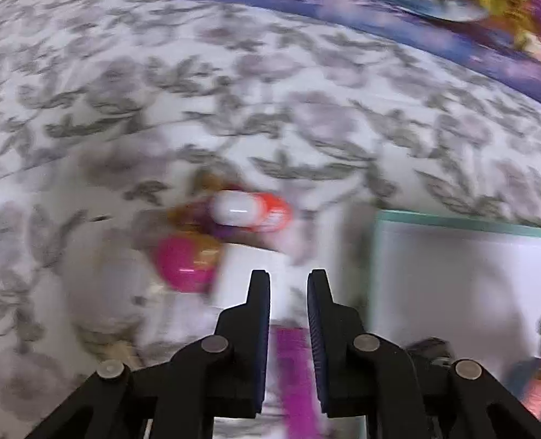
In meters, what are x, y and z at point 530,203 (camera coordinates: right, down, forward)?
(0.266, -0.011, 0.267)

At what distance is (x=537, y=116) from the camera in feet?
1.067

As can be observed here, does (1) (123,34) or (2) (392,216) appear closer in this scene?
(2) (392,216)

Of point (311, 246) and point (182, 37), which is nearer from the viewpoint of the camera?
point (311, 246)

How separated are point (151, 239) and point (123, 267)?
29 mm

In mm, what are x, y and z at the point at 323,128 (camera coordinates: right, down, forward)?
(45, -77, 275)

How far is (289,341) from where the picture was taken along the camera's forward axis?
0.199 metres

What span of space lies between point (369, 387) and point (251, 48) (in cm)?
33.2

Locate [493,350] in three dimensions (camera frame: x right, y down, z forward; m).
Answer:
(0.173, 0.108, 0.207)

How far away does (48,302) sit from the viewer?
20.1 centimetres

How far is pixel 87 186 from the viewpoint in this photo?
24.0cm

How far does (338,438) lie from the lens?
183 millimetres

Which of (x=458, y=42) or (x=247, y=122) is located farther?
(x=458, y=42)

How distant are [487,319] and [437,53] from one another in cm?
31.5

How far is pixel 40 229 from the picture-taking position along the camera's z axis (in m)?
0.221

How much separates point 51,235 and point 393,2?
0.415 meters

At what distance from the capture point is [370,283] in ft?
0.660

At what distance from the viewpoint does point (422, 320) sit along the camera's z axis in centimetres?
21.5

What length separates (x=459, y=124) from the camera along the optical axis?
298 mm

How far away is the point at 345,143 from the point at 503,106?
0.786ft

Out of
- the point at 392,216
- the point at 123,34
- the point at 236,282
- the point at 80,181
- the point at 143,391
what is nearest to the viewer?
the point at 143,391

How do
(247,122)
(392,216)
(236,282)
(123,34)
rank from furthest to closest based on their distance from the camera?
(123,34) → (247,122) → (392,216) → (236,282)

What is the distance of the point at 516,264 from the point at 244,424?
25.4 centimetres
